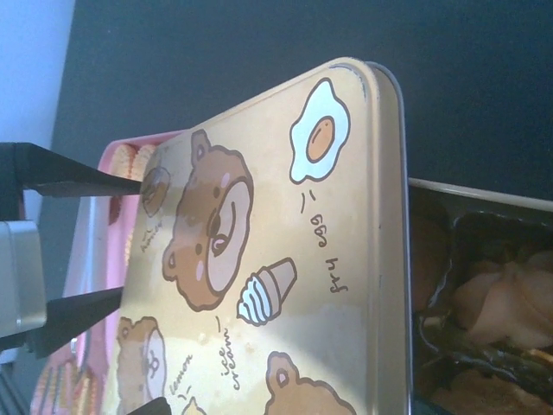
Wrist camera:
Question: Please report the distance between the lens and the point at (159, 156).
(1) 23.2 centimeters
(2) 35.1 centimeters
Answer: (1) 23.2 centimeters

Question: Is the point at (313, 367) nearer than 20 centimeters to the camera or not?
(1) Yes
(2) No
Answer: (1) Yes

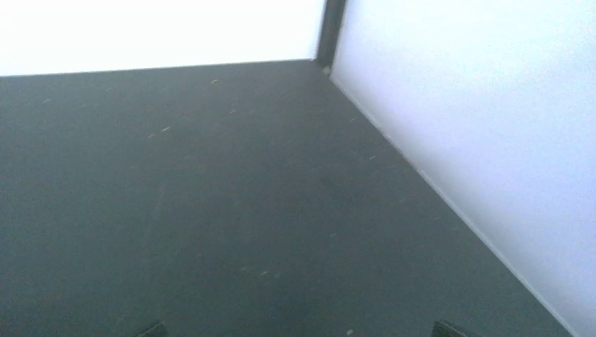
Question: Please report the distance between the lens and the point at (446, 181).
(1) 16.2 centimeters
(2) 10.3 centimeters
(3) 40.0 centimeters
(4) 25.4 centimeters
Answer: (3) 40.0 centimeters

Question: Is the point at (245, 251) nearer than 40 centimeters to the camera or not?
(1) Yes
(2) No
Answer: (1) Yes

